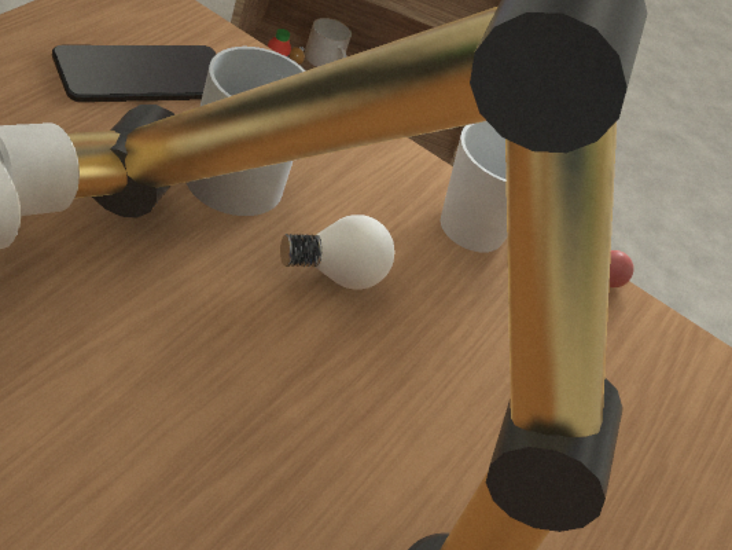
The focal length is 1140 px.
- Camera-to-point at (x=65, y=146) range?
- ~80.2 cm
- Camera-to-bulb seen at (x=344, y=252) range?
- ~87.4 cm
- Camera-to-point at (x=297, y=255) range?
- ~87.1 cm
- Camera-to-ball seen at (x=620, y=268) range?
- ~98.7 cm
